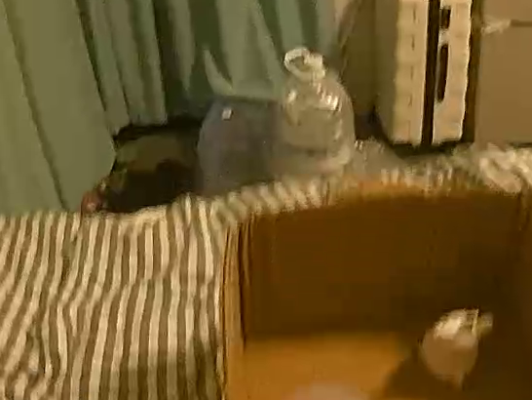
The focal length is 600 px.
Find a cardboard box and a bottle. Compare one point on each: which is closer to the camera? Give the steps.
Cardboard box: pixel (333, 291), depth ≈ 53.0 cm
Bottle: pixel (317, 138), depth ≈ 181.7 cm
Depths: 53.0 < 181.7
Closer: cardboard box
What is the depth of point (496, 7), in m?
1.888
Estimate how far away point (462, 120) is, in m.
2.100
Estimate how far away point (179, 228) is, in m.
0.692
